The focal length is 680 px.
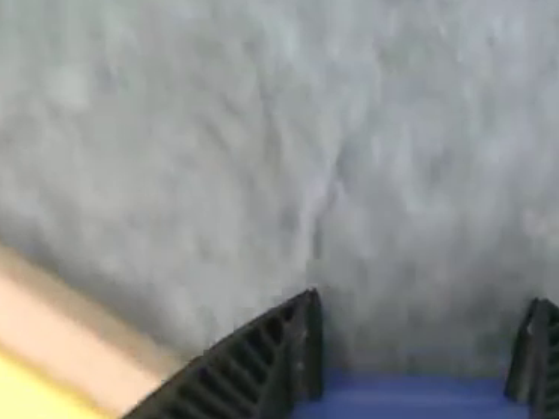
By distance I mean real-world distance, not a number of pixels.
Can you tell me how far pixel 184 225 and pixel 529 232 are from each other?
0.058 meters

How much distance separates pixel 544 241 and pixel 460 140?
0.076 ft

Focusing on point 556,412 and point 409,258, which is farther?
point 409,258

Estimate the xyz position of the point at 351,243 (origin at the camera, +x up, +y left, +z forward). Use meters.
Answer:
(-0.006, -0.012, 0.113)

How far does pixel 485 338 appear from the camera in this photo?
0.379 ft

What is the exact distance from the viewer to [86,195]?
0.372 ft

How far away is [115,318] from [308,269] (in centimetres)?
3.3

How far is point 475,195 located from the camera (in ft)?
0.360

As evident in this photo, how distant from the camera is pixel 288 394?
11.0 centimetres

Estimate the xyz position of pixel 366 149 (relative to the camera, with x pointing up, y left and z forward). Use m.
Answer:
(0.010, -0.014, 0.109)

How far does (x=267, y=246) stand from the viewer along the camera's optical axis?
0.114 metres

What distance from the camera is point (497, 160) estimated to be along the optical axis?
108 mm

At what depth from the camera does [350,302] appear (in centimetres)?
11.5

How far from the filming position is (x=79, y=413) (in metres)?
0.113

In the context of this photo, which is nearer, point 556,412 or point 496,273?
point 556,412

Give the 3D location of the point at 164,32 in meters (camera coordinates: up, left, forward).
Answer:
(0.027, 0.017, 0.107)

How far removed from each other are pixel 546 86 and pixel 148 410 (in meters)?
0.077

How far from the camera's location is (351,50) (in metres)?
0.106

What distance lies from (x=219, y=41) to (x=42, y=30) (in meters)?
0.026

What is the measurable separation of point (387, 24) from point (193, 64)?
0.031 m

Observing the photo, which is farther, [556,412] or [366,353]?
[366,353]
